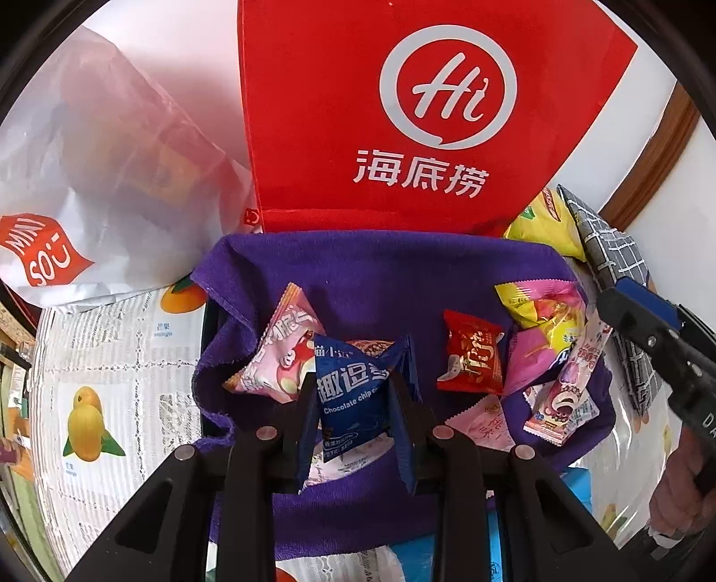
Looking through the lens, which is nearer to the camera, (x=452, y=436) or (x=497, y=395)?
(x=452, y=436)

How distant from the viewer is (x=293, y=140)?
0.443 ft

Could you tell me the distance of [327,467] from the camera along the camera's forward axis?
4.90 inches

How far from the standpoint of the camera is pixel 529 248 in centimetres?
23.4

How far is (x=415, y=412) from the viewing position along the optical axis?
8.9 centimetres

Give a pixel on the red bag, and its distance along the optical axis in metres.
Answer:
(403, 112), 0.123 metres

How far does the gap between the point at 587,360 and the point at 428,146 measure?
0.632ft

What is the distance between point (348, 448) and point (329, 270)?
137 mm

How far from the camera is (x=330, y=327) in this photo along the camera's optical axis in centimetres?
20.1

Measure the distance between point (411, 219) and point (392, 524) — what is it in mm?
215

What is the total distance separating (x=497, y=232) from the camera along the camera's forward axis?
0.740 ft

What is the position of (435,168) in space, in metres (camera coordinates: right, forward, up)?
(0.055, 0.161, 0.096)

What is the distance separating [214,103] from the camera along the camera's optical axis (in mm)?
173

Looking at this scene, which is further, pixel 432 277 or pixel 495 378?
pixel 432 277

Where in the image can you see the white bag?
[90,157]

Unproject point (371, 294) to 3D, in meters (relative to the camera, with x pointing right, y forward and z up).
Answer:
(0.015, 0.217, 0.013)

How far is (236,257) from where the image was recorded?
7.20 inches

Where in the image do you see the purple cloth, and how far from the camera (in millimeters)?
(381,278), 223 millimeters

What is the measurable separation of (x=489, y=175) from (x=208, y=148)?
0.692 ft

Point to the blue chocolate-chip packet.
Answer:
[351,394]

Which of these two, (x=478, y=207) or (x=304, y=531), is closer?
(x=304, y=531)
